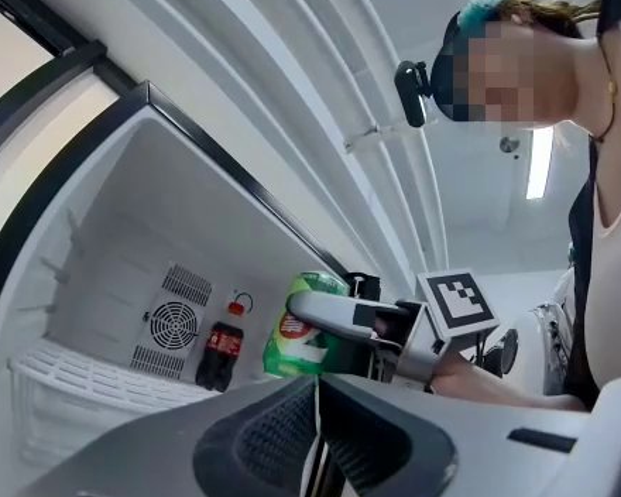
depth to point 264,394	77 mm
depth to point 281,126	915 mm
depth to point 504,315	1979 mm
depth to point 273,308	468 mm
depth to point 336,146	1013 mm
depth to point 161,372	265 mm
